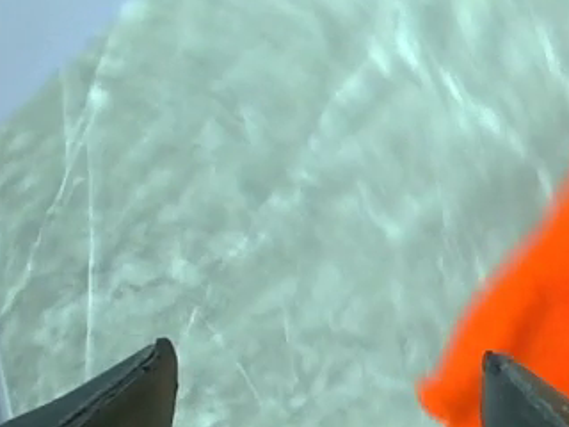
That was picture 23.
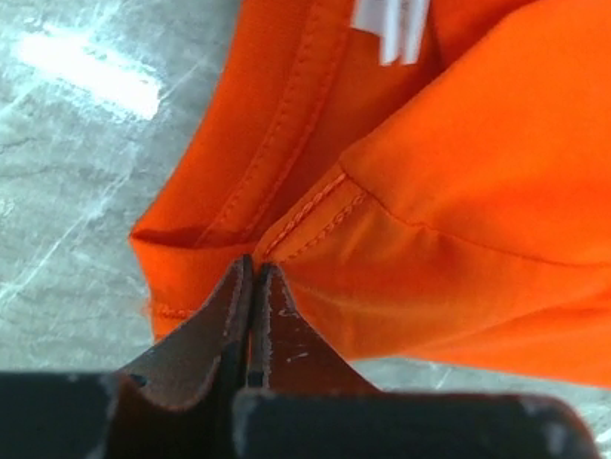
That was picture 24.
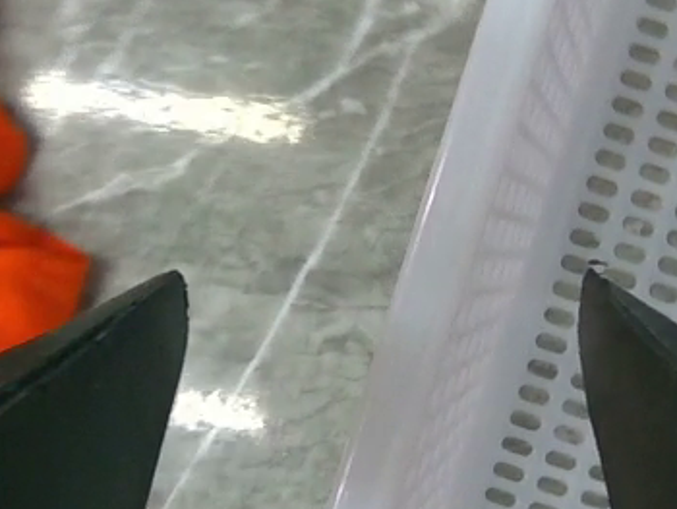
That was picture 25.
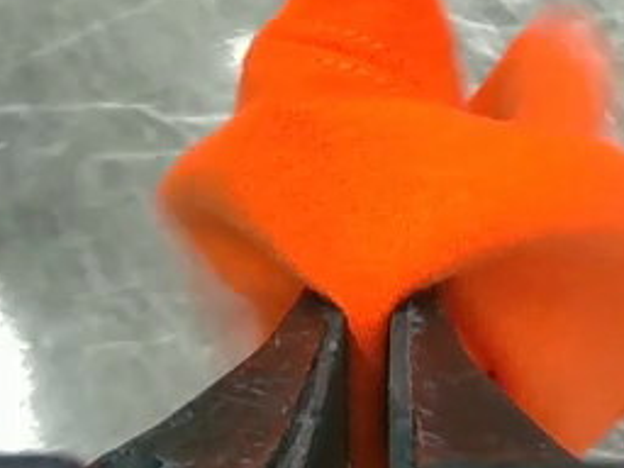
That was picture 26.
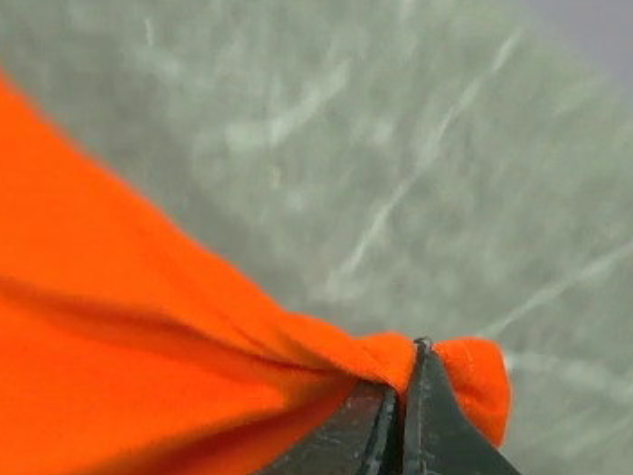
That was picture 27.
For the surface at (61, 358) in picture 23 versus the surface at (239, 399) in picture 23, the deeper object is the surface at (61, 358) in picture 23.
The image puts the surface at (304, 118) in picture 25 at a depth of two hundred seventy-two millimetres.
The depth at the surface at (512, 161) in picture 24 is one hundred sixty millimetres.
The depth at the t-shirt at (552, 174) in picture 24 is one hundred sixty-three millimetres.
